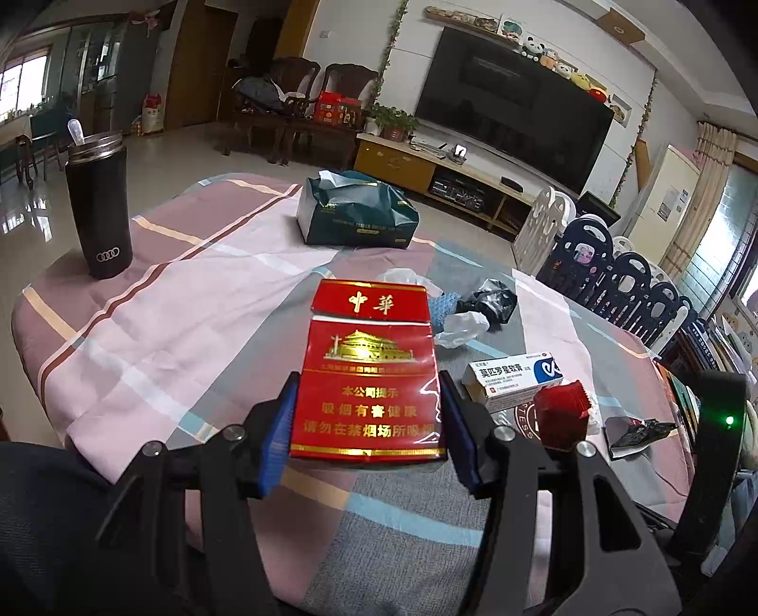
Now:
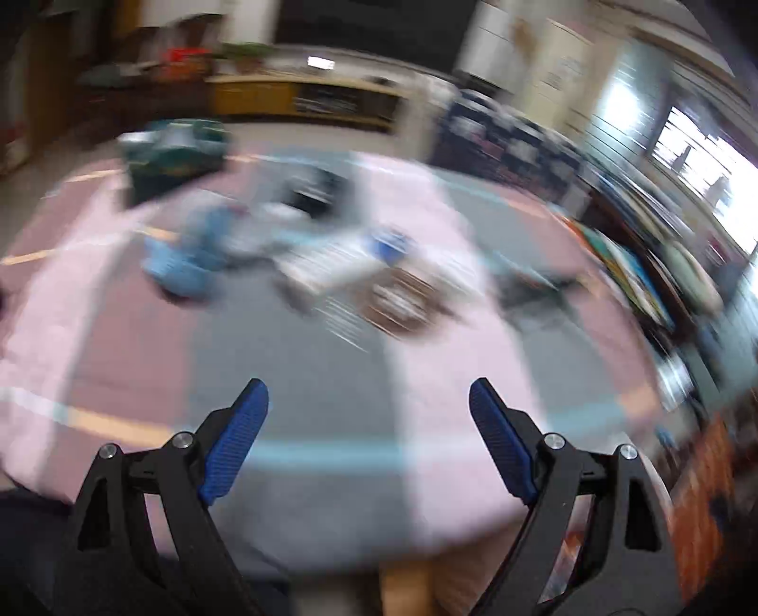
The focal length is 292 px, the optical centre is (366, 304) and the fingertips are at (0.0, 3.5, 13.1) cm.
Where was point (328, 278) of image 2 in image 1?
[500, 386]
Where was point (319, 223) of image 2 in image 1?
[488, 332]
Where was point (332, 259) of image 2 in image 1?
[504, 371]
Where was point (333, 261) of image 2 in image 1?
[505, 373]
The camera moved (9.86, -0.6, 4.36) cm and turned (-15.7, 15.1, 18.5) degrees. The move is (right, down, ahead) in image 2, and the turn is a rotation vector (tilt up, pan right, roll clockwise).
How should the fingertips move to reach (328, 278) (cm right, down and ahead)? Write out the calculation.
Same point in image 1: (500, 386)
Lens distortion: too large to triangulate
Depth by eye: about 23.1 cm
Right of the camera = (x - centre x) * depth / focal length = (328 - 366) * 23.1 / 292 = -3.0 cm
Down from the camera = (y - centre y) * depth / focal length = (278 - 304) * 23.1 / 292 = -2.1 cm
Offset = (right, down, depth) - fingertips = (-3.0, -2.1, 23.1) - (0.0, 3.5, 13.1) = (-3.0, -5.6, 10.0) cm
Between the fingers? no
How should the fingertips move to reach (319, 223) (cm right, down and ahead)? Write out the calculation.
Same point in image 1: (488, 332)
Lens distortion: too large to triangulate
Depth by eye: about 31.0 cm
Right of the camera: about -5.2 cm
Down from the camera: about -8.9 cm
Offset = (right, down, depth) - fingertips = (-5.2, -8.9, 31.0) - (0.0, 3.5, 13.1) = (-5.2, -12.4, 17.9) cm
Between the fingers? no
